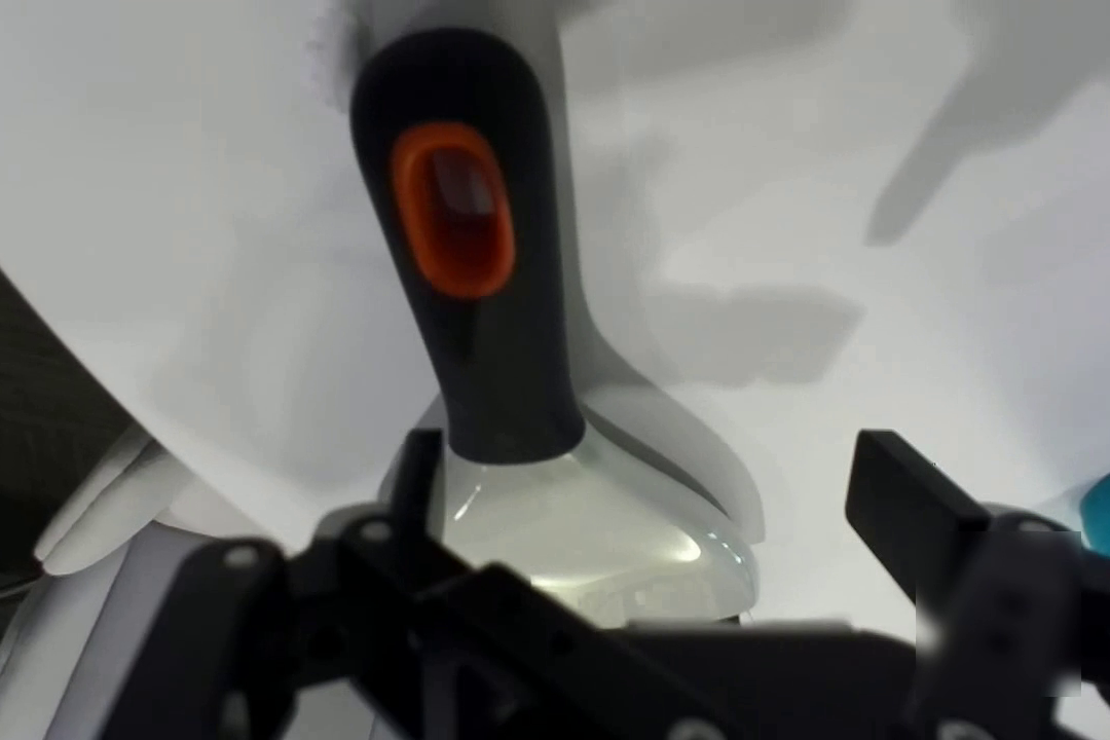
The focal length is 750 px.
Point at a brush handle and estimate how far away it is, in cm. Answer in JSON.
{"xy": [449, 96], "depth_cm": 13.0}
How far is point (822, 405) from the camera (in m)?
0.234
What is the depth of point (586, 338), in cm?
21.3
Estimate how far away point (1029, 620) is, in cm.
8.8
